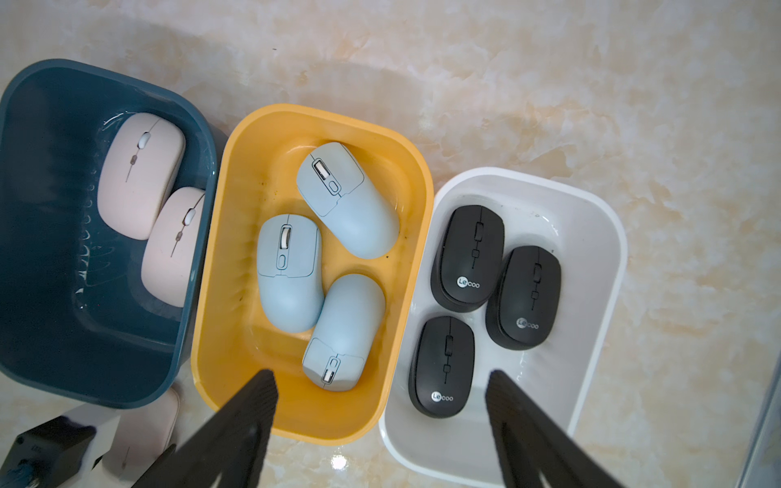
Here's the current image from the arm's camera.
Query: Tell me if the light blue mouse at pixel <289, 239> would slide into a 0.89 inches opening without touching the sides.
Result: No
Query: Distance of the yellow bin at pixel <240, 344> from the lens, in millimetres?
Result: About 275 millimetres from the camera.
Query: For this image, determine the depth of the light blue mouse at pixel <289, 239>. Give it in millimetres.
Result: 244 millimetres.
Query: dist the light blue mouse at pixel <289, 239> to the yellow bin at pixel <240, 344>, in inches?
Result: Around 4.7 inches, point to point.
